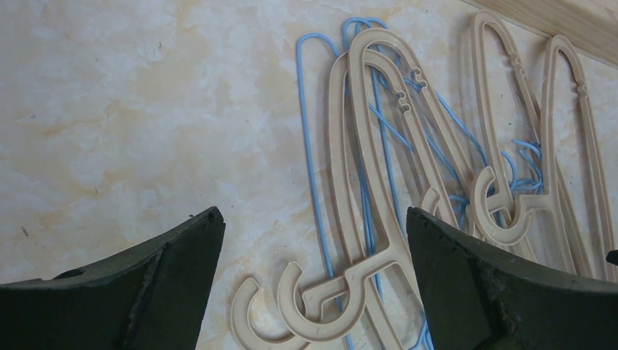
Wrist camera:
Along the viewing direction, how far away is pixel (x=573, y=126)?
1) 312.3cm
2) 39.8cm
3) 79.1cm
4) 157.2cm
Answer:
2
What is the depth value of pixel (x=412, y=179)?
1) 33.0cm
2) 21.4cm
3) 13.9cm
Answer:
1
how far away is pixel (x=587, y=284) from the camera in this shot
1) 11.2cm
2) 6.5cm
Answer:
2
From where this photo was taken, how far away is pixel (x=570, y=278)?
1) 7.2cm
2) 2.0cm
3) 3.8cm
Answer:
1
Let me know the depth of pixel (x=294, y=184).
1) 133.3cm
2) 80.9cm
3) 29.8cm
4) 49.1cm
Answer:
3
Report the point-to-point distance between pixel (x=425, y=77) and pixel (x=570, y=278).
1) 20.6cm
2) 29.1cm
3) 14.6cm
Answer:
2
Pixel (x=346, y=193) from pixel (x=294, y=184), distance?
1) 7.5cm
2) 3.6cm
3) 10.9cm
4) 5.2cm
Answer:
4
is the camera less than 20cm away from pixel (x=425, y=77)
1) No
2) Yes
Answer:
1
